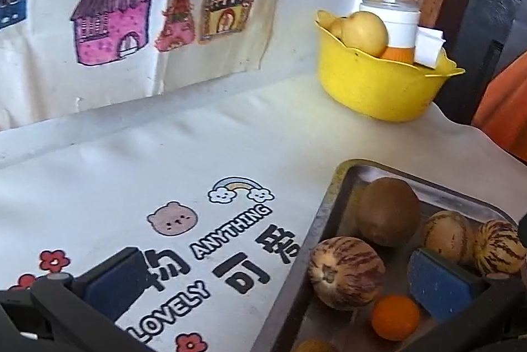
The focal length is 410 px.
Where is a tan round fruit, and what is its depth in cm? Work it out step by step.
Pixel: (345, 271)
Opposite edges: (307, 273), (384, 273)
Apparent size = 384 − 307 = 77 px
Physical size ≈ 5.2 cm
Depth = focal length × physical size ÷ apparent size = 410 × 5.2 ÷ 77 = 27.7 cm
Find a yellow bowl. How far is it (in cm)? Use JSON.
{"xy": [389, 90], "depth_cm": 50.3}
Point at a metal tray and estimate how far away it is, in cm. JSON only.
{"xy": [296, 316], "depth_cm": 25.5}
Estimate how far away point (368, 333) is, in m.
0.260
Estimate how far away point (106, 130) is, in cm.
38.0
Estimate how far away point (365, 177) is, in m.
0.426
